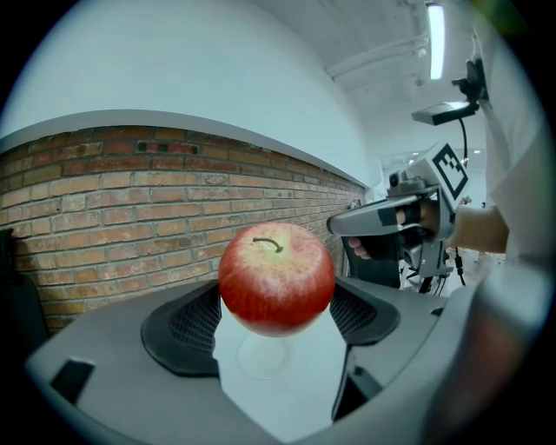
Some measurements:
Quick one: depth of the spot at column 368, row 120?
Answer: 2.205 m
Which is closer: the spot at column 203, row 297, the spot at column 297, row 118?
Answer: The spot at column 203, row 297
In this picture, how far from the camera is the spot at column 260, row 189?
Answer: 0.631 m
How far from the camera would you say the spot at column 321, row 154 is?
Answer: 0.783 m
What is the depth value of the spot at column 247, row 235?
Answer: 0.081 m
how far is the spot at column 297, row 118 from the spot at column 286, row 209 in real life
Answer: 0.519 m
How far does the spot at column 247, row 235 sit from the spot at column 260, row 189?
Answer: 0.575 m
What's the distance from my viewpoint to the spot at column 286, row 209?
Answer: 0.764 m
